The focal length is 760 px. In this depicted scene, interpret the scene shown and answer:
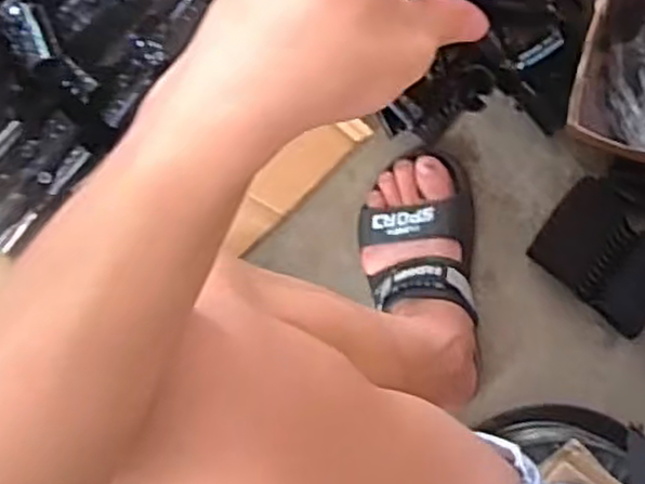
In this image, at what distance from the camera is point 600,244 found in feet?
2.272

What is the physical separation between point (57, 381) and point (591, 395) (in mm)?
584

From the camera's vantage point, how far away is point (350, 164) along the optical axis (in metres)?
0.759

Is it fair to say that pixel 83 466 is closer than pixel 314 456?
Yes

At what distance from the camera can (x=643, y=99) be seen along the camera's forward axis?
0.640m

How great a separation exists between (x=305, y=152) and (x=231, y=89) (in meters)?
0.479

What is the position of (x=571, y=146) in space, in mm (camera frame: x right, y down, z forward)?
(237, -91, 701)

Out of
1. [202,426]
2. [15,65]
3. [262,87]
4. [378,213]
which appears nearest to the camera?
[262,87]

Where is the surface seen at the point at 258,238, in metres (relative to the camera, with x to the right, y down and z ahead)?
(-0.062, -0.003, 0.757)

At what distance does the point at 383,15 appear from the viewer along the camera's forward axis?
272 millimetres

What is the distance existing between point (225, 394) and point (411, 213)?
399 millimetres

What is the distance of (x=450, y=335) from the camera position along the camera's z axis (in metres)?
0.642

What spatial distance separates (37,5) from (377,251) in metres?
0.349

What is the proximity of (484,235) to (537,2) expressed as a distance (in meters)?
0.226

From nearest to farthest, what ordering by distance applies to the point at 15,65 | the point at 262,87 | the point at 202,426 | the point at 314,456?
the point at 262,87, the point at 202,426, the point at 314,456, the point at 15,65

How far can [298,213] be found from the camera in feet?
2.521

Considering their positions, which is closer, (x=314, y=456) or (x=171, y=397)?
(x=171, y=397)

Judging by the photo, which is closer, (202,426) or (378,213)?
(202,426)

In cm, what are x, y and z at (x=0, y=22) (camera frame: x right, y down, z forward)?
(-25.3, -17.4, 63.7)

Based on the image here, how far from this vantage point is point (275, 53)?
10.05 inches

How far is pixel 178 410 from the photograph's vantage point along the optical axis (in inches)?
12.95

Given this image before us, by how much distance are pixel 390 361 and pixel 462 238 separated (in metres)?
0.217

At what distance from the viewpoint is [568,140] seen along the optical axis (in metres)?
0.700
